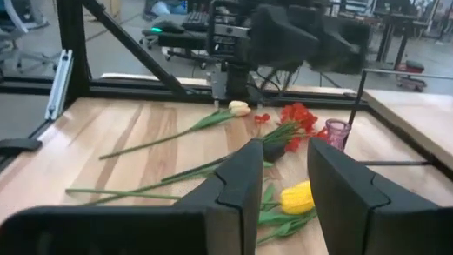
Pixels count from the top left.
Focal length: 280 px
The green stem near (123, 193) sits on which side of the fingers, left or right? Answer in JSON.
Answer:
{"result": "left"}
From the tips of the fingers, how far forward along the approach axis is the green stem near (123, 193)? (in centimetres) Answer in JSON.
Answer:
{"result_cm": 21.4}
